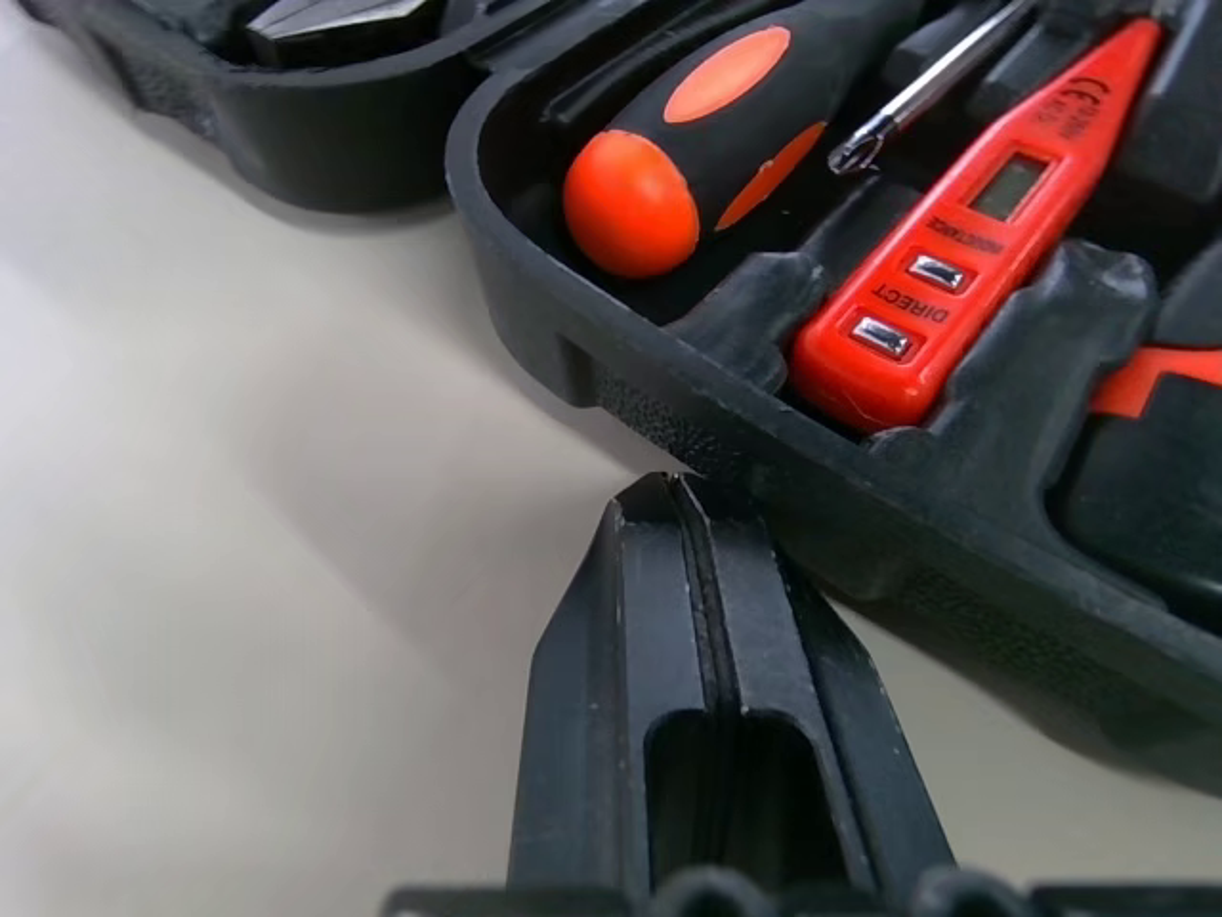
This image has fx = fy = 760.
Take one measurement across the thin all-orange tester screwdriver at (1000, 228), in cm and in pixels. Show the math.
True size ~ 1.7 cm
Opposite edges: (944, 177), (1037, 262)
Size in pixels = sqrt((1037 - 944)**2 + (262 - 177)**2) = 126 px
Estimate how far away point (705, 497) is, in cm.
8.0
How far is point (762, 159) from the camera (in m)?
0.109
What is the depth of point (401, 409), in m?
0.111
